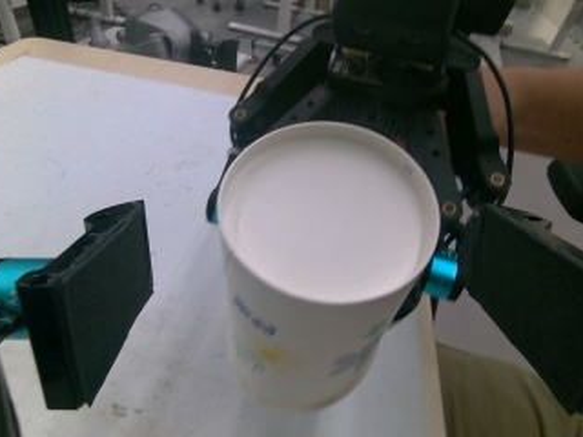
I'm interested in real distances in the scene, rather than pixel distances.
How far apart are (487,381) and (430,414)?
0.539 feet

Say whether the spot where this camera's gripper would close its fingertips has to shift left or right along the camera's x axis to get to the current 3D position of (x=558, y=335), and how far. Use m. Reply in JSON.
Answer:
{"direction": "right", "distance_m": 0.044}

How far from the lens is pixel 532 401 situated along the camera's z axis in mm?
351

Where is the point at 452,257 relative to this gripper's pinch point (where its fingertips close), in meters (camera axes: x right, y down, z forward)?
(0.053, 0.007, 0.030)

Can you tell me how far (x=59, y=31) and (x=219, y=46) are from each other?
0.76 meters

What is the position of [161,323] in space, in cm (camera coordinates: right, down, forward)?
(-8.2, 6.6, 24.4)

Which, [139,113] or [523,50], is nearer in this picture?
[139,113]

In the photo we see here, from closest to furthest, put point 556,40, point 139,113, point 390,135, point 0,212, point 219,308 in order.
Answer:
1. point 390,135
2. point 219,308
3. point 0,212
4. point 139,113
5. point 556,40

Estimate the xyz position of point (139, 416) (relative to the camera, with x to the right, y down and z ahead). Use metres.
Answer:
(-0.080, 0.103, 0.202)

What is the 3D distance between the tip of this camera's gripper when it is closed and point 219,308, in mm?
162

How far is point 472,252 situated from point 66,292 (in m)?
0.09

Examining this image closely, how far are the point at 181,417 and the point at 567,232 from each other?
56.83 inches

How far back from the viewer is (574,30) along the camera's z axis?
3.00m

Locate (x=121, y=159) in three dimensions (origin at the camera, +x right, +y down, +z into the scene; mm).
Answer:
(-160, -56, 363)

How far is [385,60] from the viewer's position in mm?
165

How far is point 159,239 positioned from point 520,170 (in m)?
1.64

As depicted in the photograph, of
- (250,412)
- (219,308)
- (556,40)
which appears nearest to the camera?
(250,412)

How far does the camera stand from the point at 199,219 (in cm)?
31.8

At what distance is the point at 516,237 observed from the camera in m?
0.08

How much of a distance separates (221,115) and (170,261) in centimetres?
22.7

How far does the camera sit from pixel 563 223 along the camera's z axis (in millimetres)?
1333

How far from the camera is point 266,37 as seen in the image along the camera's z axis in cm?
248.8

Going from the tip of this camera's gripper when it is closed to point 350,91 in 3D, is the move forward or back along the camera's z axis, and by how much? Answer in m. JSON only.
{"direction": "forward", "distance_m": 0.058}

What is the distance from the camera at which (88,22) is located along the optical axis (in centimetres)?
223.9

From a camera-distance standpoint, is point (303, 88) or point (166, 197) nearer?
point (303, 88)

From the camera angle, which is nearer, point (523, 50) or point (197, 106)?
point (197, 106)

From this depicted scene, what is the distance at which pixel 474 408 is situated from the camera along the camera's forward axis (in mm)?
335
